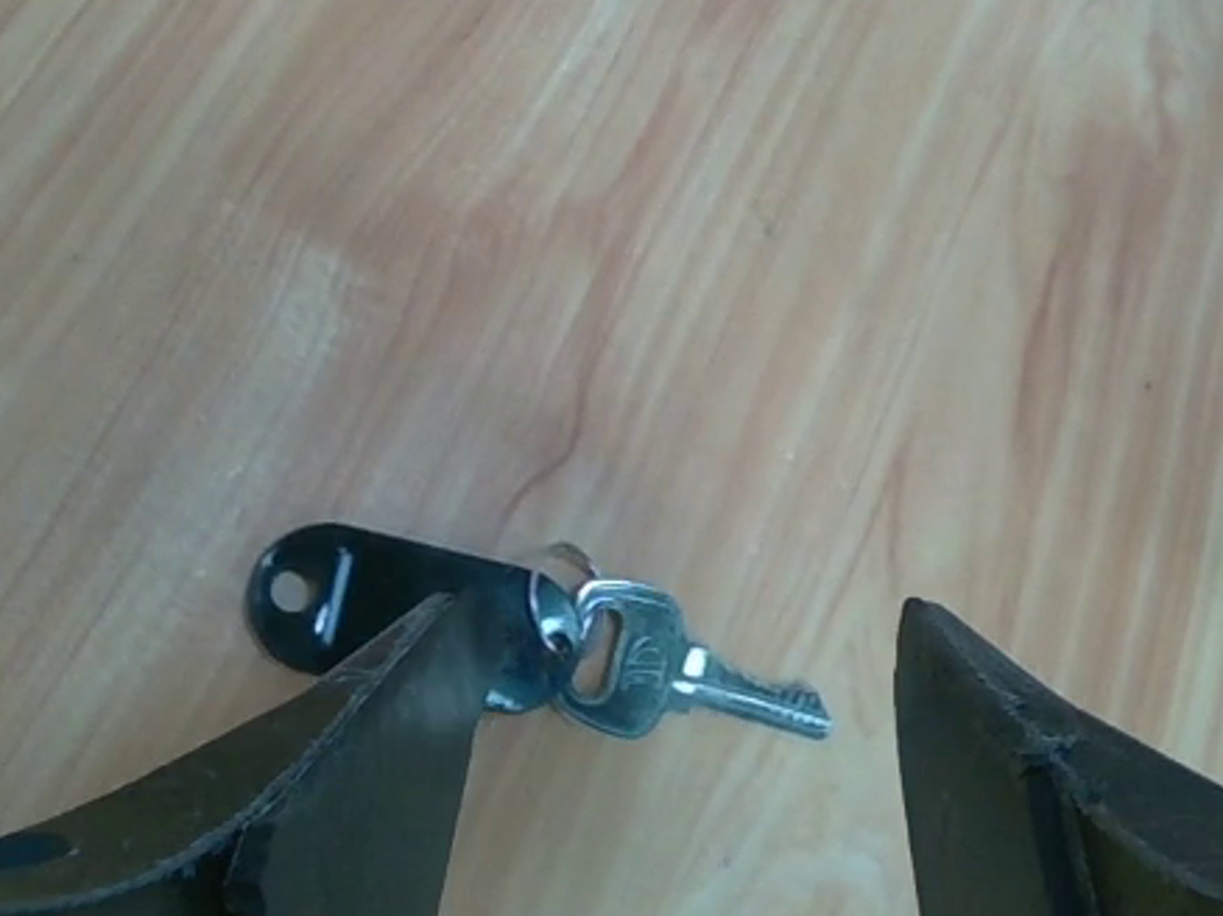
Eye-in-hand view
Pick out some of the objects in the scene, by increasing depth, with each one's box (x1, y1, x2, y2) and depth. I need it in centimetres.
black key tag: [246, 522, 575, 693], 17.3 cm
silver key: [556, 578, 832, 740], 19.6 cm

